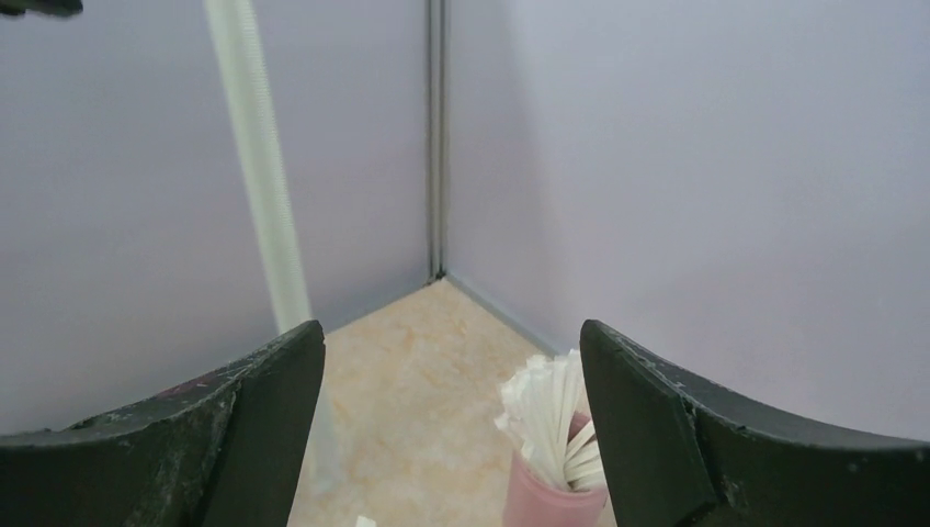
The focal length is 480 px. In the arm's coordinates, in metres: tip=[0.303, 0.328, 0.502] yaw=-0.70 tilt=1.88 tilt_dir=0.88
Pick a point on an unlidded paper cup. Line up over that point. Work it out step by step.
Unlidded paper cup: at (541, 505)
Going straight down, the gripper lands: below the picture
Offset right in the picture ≈ 0.101 m
Offset up in the picture ≈ 0.160 m
Picture right, in the arm's axes = (cos(yaw), sin(yaw)) = (cos(-0.70), sin(-0.70)) = (0.765, -0.644)
Picture up, in the arm's axes = (-sin(yaw), cos(yaw)) = (0.644, 0.765)
Move = offset right · picture right + offset up · picture up = 0.101 · (0.765, -0.644) + 0.160 · (0.644, 0.765) = (0.180, 0.057) m
Target = tip + move = (0.303, 0.328) + (0.180, 0.057) = (0.483, 0.385) m
Length of the move = √(0.180² + 0.057²) = 0.189 m
Lined up before moving (within 0.02 m)? 0.189 ≥ 0.02, so no
